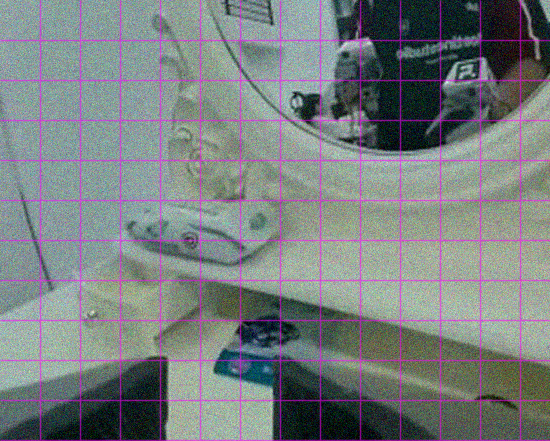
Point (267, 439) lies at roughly 23.8 cm from the camera.
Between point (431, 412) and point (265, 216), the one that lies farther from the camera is point (265, 216).
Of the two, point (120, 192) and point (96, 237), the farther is point (96, 237).
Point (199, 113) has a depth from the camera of 42.6 cm.
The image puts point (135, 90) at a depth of 53.8 cm.
